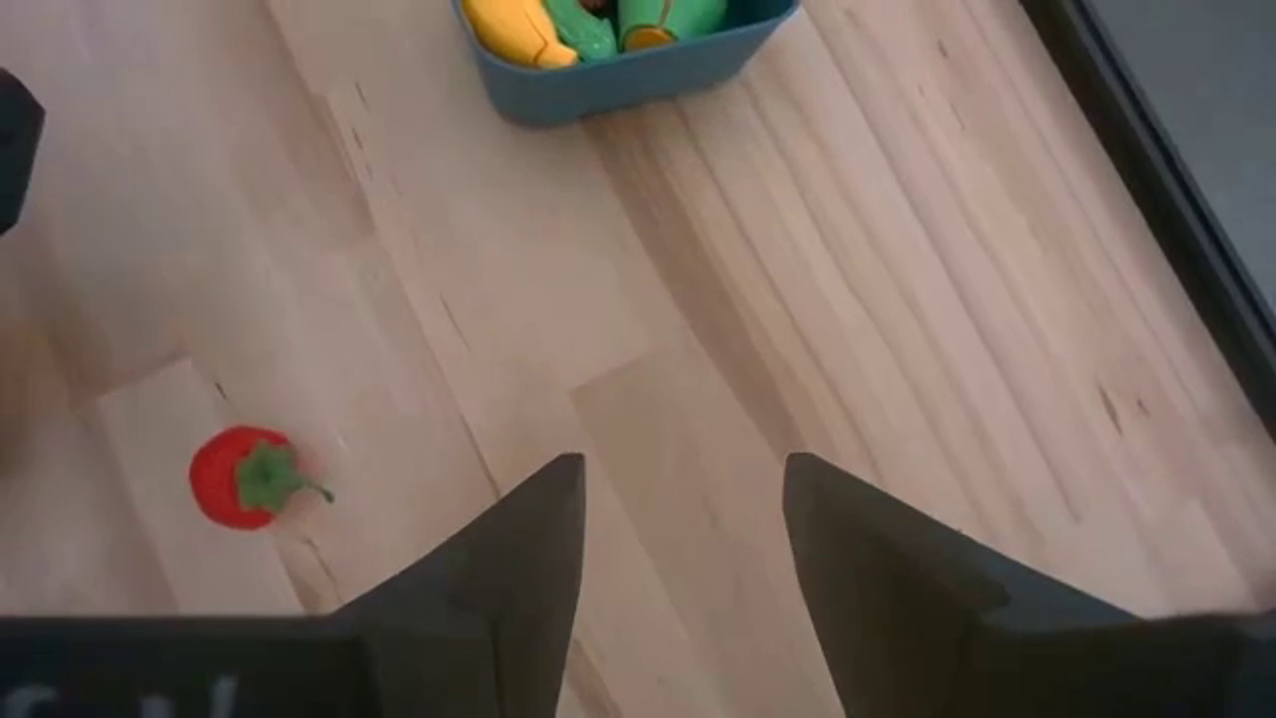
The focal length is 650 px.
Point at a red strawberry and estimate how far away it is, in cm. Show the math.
Position in the image: (246, 477)
Endpoints: (237, 427), (272, 518)
Span in pixels = √((272 − 237)² + (518 − 427)²) = 97 px
Physical span ≈ 3.7 cm
Distance from the camera = focal length × physical span / span in pixels = 650 × 3.7 / 97 = 24.8 cm
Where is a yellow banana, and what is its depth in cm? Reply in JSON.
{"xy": [525, 40], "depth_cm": 26.2}
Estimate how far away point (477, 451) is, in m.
0.288
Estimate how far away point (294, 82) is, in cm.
30.3
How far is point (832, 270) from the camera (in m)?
0.332
